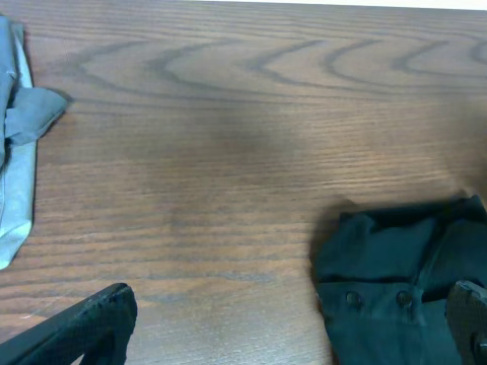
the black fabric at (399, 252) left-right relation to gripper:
right
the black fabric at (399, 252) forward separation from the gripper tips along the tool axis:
173 millimetres
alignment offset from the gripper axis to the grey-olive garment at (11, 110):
250 millimetres left and 3 millimetres up
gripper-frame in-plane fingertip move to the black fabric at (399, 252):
98 millimetres right and 119 millimetres down
